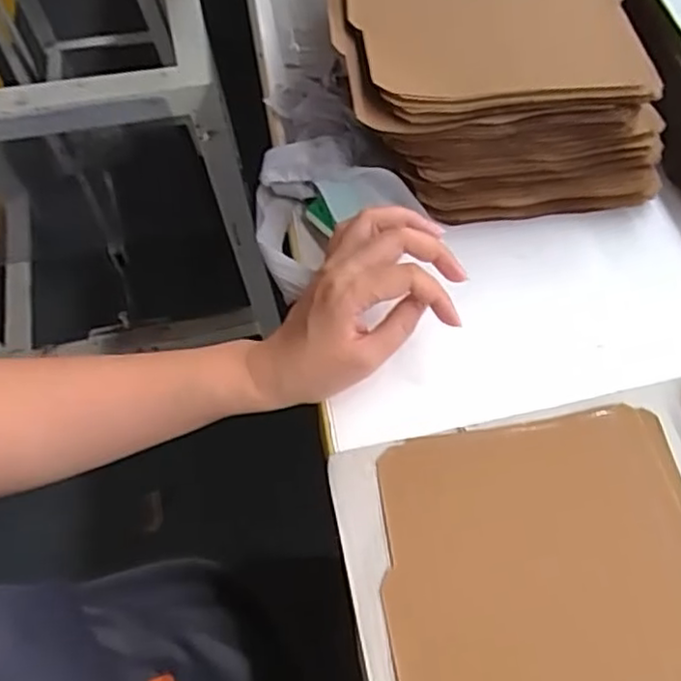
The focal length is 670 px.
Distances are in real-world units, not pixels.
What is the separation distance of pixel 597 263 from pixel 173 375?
0.333m

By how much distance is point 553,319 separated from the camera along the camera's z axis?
0.550 meters

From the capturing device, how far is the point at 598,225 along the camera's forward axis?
1.667 feet

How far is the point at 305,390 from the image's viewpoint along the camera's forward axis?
0.421 metres

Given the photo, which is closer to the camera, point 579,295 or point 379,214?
point 379,214

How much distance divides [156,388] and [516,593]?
9.52 inches

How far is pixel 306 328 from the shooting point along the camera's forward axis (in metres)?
0.407

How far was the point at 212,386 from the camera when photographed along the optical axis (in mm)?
421

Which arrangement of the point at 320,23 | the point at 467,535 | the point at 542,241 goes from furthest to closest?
the point at 320,23 → the point at 542,241 → the point at 467,535

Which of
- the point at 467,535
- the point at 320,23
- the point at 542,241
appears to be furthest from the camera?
the point at 320,23

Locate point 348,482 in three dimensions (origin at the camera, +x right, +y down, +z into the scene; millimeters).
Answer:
(7, 84, 403)

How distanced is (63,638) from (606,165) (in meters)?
0.439

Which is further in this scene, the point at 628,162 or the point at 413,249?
the point at 628,162

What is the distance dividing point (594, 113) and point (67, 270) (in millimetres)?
1020

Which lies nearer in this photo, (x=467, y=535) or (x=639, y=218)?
(x=467, y=535)

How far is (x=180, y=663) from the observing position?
462mm

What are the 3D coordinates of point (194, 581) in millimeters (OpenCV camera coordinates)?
(-108, 186, 547)

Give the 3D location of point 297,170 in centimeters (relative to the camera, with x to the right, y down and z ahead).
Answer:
(-2.8, -12.2, 48.5)

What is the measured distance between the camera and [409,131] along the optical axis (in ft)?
1.397

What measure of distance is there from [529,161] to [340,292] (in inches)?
6.94

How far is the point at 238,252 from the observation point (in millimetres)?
988

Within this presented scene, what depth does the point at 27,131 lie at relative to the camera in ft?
2.506

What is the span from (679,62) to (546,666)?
448mm
